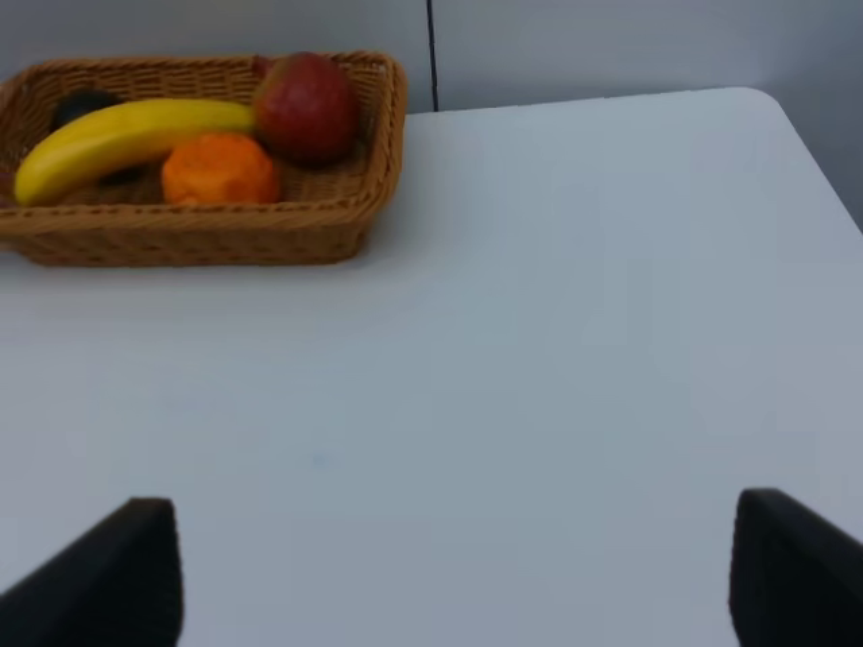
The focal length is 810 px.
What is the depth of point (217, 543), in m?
0.419
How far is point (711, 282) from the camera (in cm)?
52.4
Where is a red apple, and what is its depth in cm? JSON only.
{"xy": [306, 104], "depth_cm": 56.7}
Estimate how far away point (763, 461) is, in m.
0.433
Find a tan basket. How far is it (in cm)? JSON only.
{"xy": [122, 225], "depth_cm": 49.4}
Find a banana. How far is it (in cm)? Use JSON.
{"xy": [124, 135], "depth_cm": 53.8}
